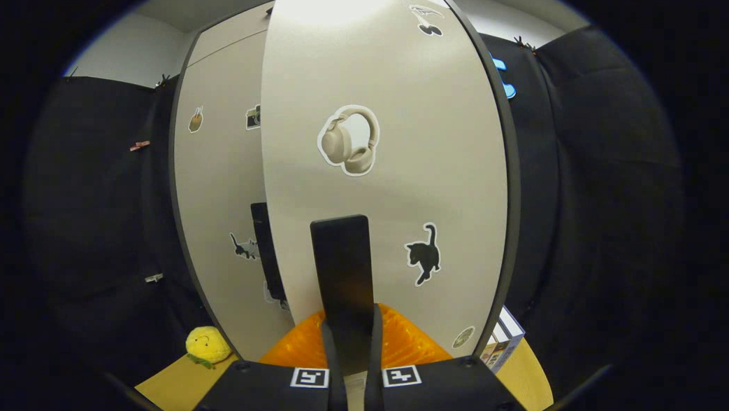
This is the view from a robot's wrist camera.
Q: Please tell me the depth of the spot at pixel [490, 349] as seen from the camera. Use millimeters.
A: 169
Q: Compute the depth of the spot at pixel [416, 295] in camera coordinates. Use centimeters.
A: 14.2
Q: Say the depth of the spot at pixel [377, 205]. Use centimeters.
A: 12.7
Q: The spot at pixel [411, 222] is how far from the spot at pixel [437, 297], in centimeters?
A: 7.0
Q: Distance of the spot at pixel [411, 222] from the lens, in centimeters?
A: 13.4
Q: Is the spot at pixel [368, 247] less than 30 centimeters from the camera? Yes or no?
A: yes
